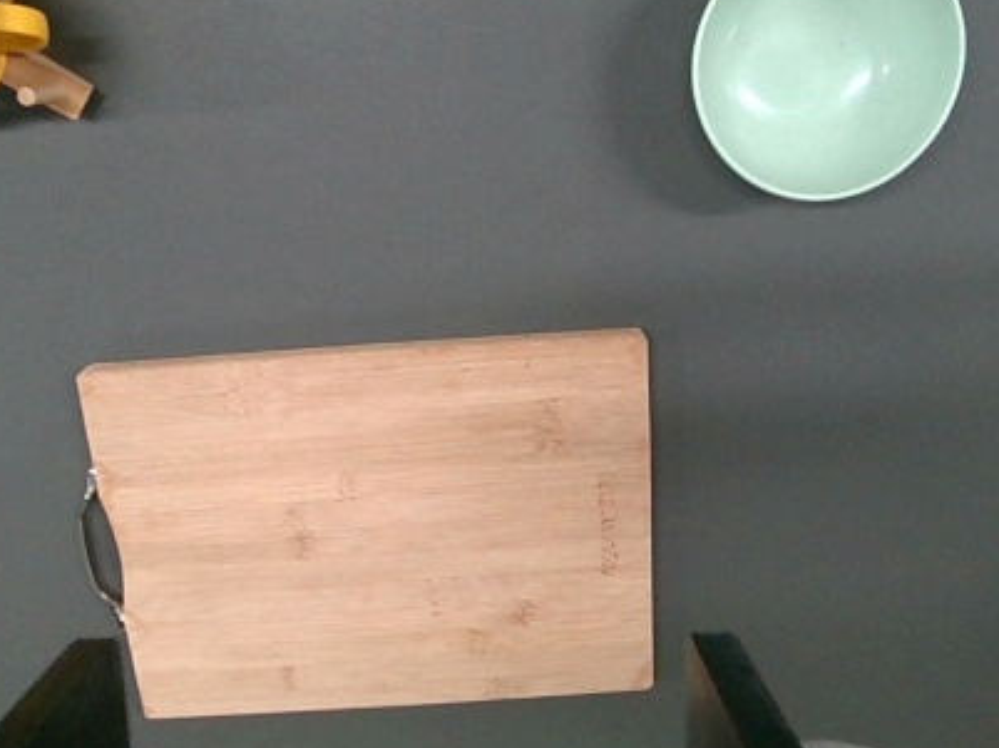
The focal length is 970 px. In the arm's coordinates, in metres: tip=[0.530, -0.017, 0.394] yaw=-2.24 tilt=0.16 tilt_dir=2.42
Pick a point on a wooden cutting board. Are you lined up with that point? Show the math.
Wooden cutting board: at (381, 523)
Where the gripper would land: (457, 267)
Offset right in the image ≈ -0.049 m
Offset up in the image ≈ -0.154 m
Image right, in the arm's axes = (cos(yaw), sin(yaw)) = (cos(-2.24), sin(-2.24)) = (-0.620, -0.784)
Image up, in the arm's axes = (-sin(yaw), cos(yaw)) = (0.784, -0.620)
Move = offset right * image right + offset up * image up = -0.049 * (-0.620, -0.784) + (-0.154) * (0.784, -0.620) = (-0.090, 0.134) m
Target = tip + move = (0.530, -0.017) + (-0.090, 0.134) = (0.440, 0.117) m
Length of the move = sqrt((-0.090)^2 + 0.134^2) = 0.161 m
Lined up (within 0.02 m)? 0.161 >= 0.02, so no
